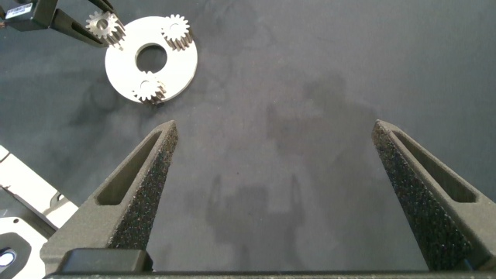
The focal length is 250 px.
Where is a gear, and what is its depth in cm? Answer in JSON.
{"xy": [176, 30], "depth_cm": 36.5}
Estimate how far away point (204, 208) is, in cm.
35.0
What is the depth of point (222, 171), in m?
0.36
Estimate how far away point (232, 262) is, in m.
0.34
